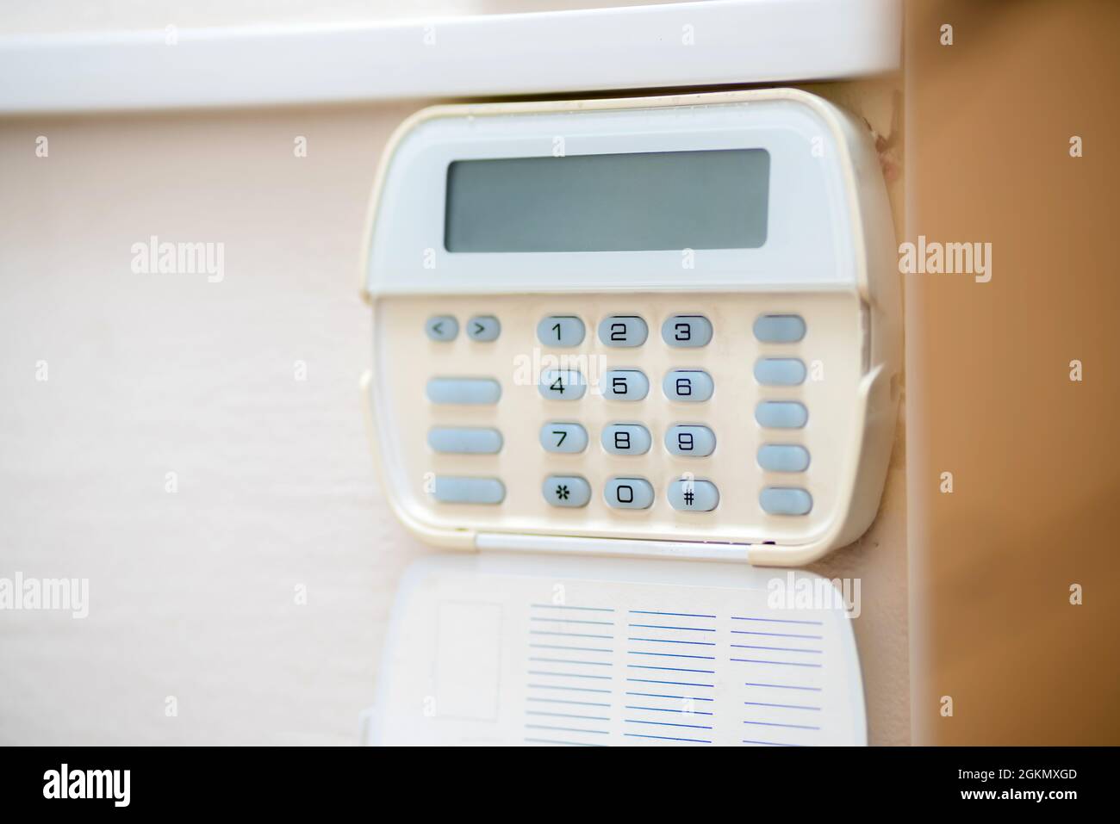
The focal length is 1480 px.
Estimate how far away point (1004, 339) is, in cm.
37.5
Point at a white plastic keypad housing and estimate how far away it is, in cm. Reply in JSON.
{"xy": [650, 287], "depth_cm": 39.7}
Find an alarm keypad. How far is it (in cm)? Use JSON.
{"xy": [625, 418], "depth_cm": 40.4}
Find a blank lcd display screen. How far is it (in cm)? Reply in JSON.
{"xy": [609, 202], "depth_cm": 40.3}
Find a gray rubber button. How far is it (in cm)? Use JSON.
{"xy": [463, 390], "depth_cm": 41.6}
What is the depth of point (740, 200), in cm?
39.2
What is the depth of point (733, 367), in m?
0.396
